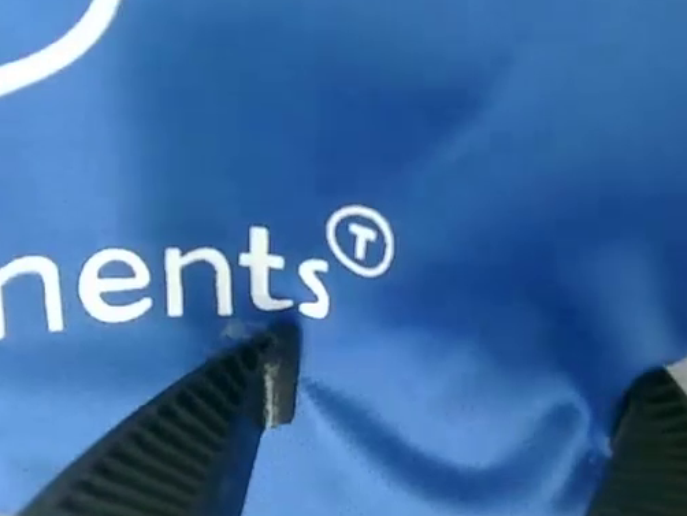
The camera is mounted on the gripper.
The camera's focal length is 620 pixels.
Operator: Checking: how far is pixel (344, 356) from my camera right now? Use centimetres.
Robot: 12.3 cm
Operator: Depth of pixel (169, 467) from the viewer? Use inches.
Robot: 3.6 in
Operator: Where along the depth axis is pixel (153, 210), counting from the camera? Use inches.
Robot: 4.3 in
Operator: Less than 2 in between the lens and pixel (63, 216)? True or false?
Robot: False
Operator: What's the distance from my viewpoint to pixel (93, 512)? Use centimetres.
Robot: 8.1 cm
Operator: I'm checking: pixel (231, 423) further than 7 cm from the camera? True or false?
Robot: True
